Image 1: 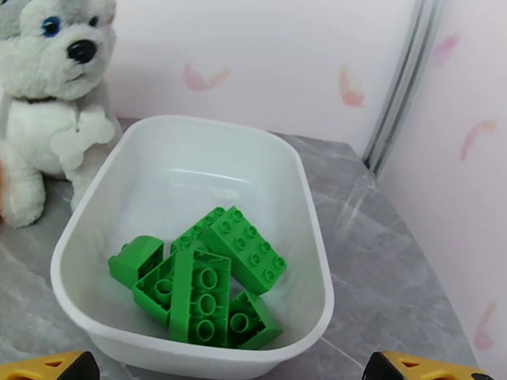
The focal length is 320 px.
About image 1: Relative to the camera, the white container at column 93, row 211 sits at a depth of 20 cm.
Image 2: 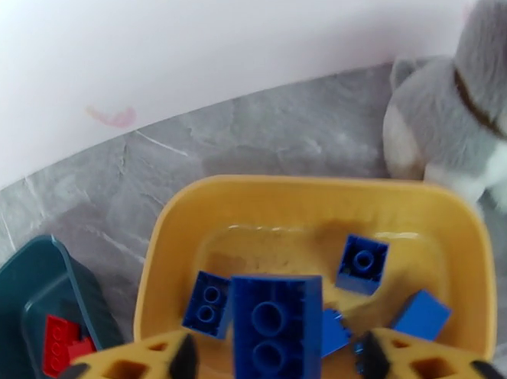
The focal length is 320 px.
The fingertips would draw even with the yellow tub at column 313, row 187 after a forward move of 15 cm.
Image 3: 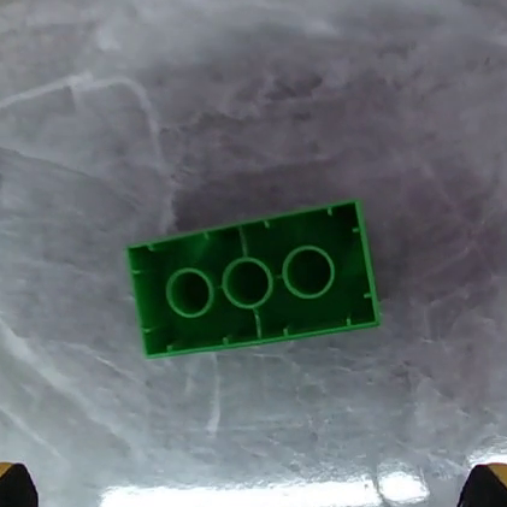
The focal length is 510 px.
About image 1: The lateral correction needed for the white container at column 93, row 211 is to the left.
